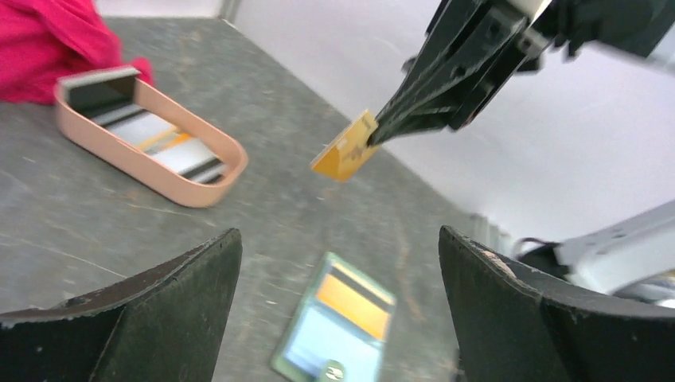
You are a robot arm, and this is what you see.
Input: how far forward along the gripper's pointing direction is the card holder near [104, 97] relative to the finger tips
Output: Approx. 9 inches
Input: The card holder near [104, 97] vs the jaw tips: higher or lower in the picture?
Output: Higher
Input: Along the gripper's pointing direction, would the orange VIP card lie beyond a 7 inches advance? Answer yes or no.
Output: No
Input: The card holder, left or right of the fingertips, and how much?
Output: Left: 10 inches
